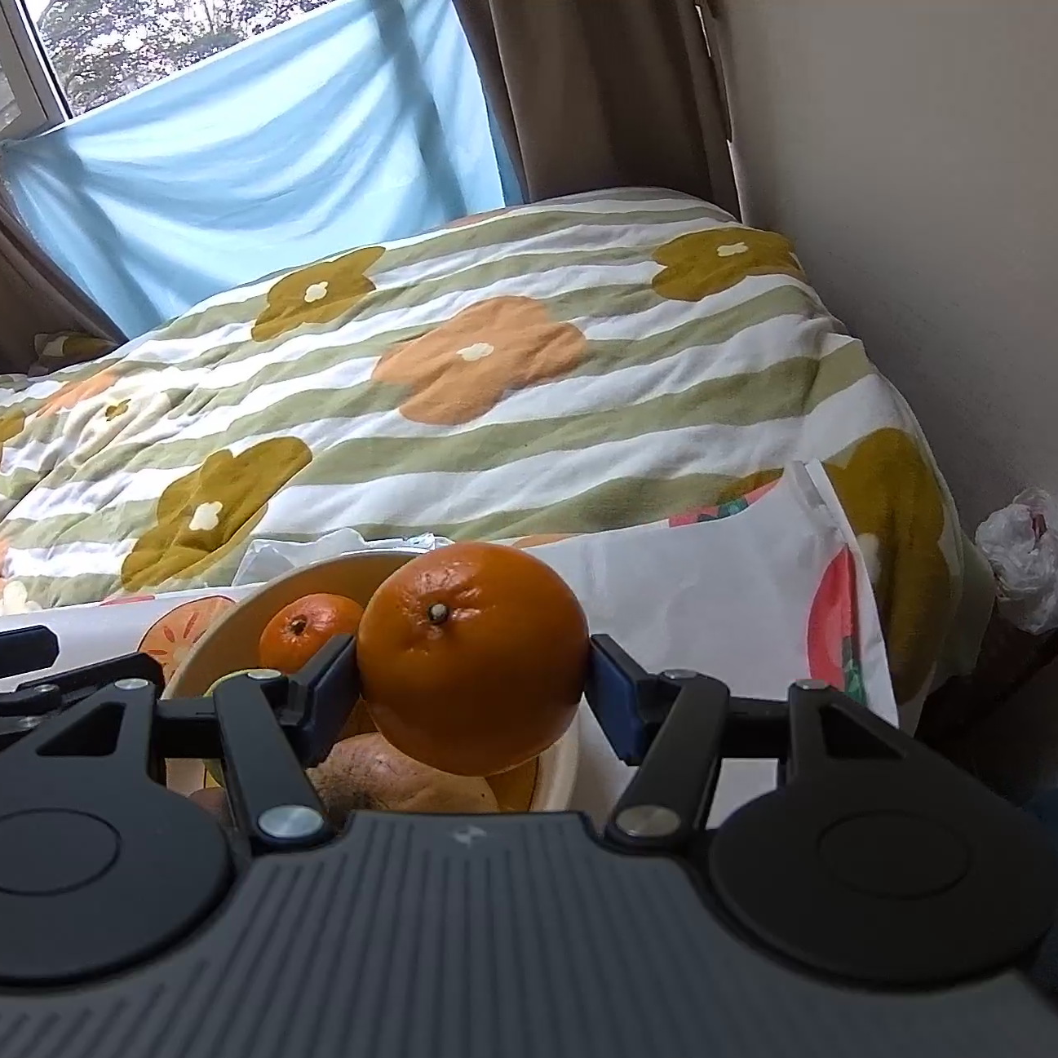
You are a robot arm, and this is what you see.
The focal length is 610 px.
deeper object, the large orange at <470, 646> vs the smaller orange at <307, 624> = The smaller orange
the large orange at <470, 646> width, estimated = 4.8 cm
